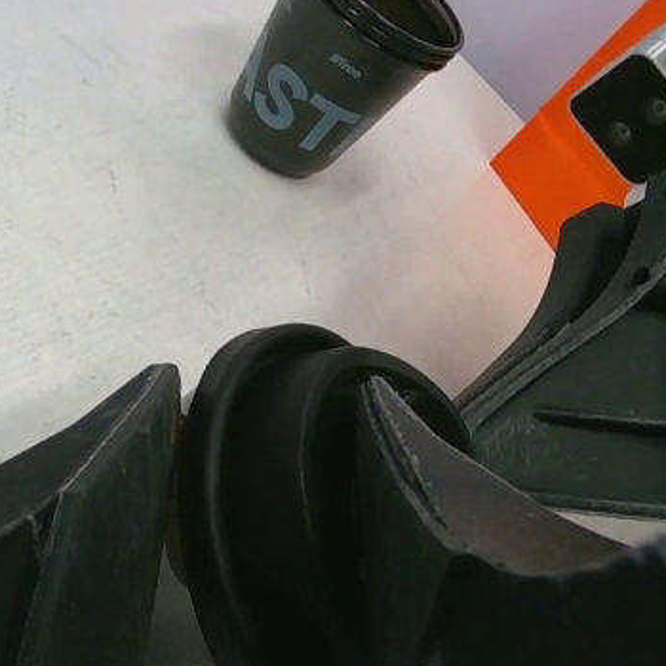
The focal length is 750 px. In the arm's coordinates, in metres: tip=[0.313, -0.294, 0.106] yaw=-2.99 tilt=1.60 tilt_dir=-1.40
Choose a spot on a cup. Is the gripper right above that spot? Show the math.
Cup: pixel (358, 29)
Going straight down, the gripper lands at: (264, 389)
Gap right in the image: about 0.047 m
Gap up in the image: about 0.212 m
Image right, in the arm's axes = (cos(yaw), sin(yaw)) = (cos(-2.99), sin(-2.99)) = (-0.989, -0.151)
Image up, in the arm's axes = (-sin(yaw), cos(yaw)) = (0.151, -0.989)
Move = gap right * image right + gap up * image up = 0.047 * (-0.989, -0.151) + 0.212 * (0.151, -0.989) = (-0.014, -0.217) m
Goal = tip + move = (0.313, -0.294) + (-0.014, -0.217) = (0.299, -0.511) m
Length of the move = sqrt((-0.014)^2 + (-0.217)^2) = 0.217 m
Lined up (within 0.02 m)? 0.217 >= 0.02, so no
